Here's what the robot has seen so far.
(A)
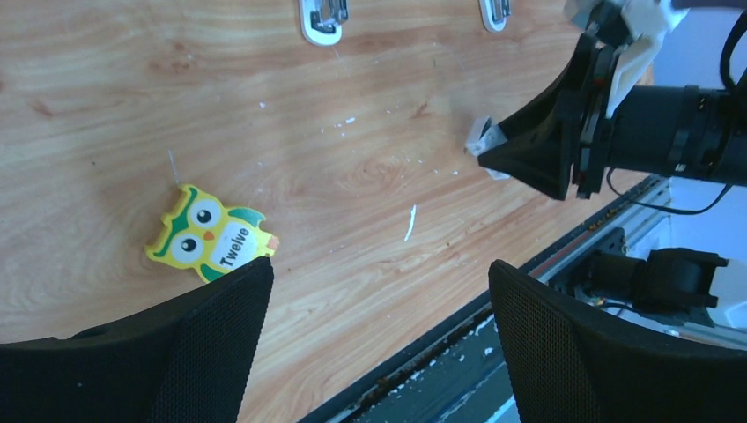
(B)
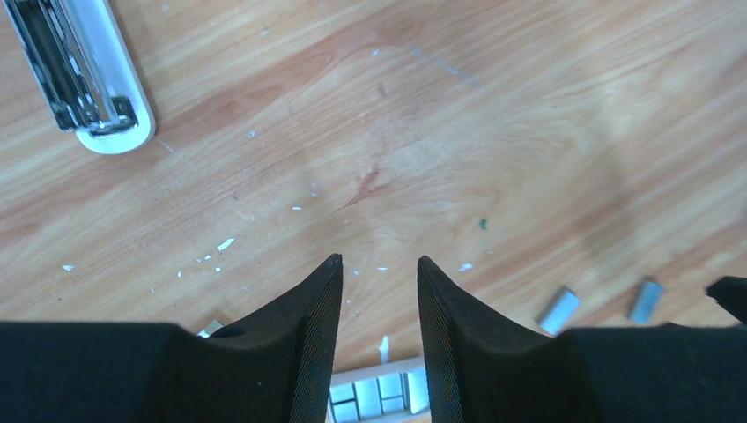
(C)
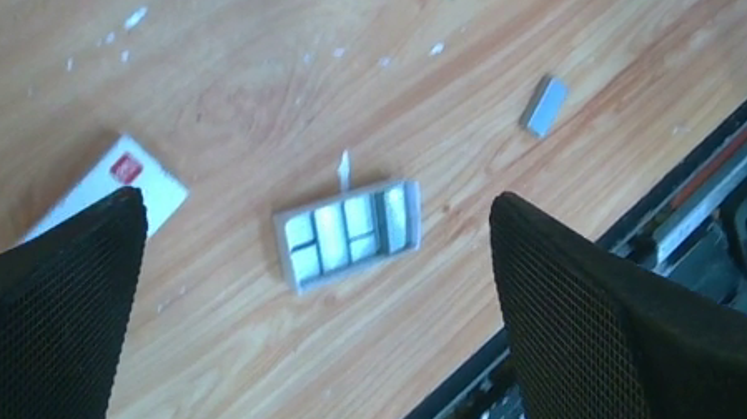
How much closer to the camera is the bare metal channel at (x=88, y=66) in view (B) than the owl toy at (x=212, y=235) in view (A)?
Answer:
0.092 m.
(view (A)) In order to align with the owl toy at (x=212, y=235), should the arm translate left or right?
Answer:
Left.
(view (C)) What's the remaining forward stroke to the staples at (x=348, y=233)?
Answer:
0.065 m.
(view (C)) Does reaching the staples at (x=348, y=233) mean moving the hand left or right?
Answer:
Right.
